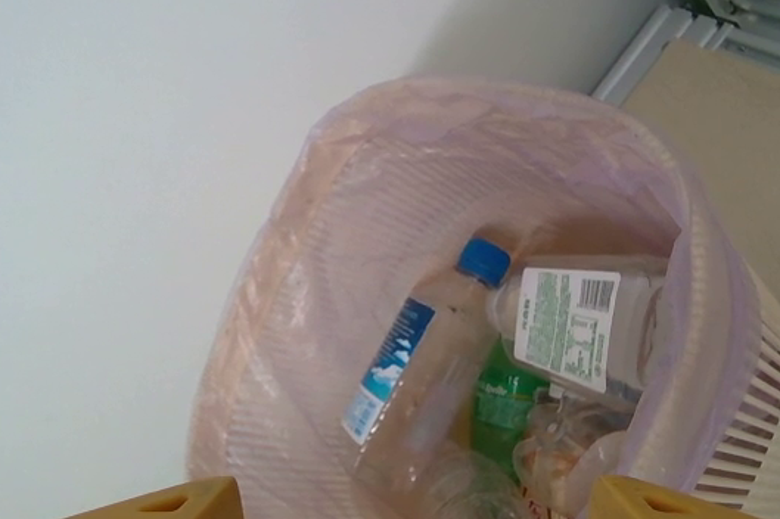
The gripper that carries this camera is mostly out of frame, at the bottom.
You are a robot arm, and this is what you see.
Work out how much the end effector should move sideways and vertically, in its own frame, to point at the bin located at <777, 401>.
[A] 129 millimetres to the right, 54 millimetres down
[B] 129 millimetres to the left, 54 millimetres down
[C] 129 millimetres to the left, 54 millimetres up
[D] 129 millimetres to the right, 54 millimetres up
A
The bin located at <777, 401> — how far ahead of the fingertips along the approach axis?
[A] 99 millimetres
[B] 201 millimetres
A
